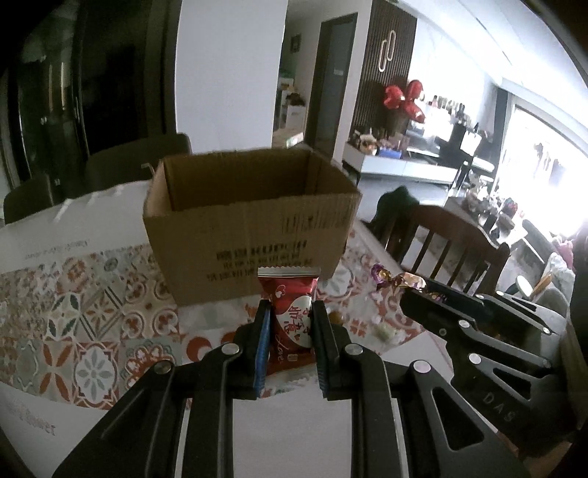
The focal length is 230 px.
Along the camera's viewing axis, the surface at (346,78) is 2.01 m out.
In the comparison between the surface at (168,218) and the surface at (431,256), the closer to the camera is the surface at (168,218).
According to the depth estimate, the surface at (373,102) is 2.01 m from the camera.
